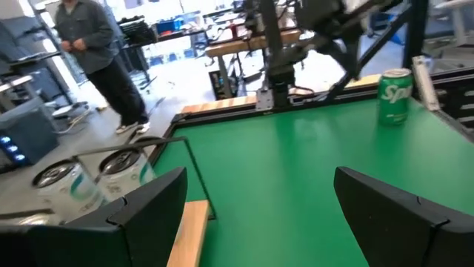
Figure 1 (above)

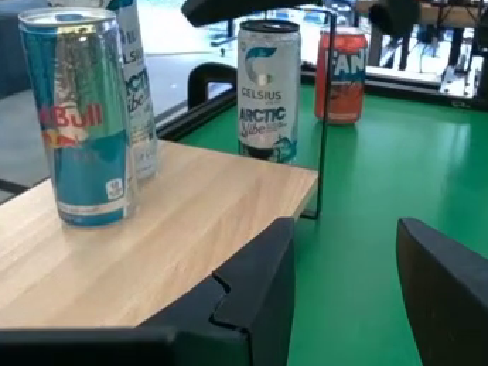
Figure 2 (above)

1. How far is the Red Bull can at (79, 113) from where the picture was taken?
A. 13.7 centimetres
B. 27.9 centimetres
B. 27.9 centimetres
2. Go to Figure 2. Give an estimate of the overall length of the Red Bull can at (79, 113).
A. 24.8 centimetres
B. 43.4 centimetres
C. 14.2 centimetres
C. 14.2 centimetres
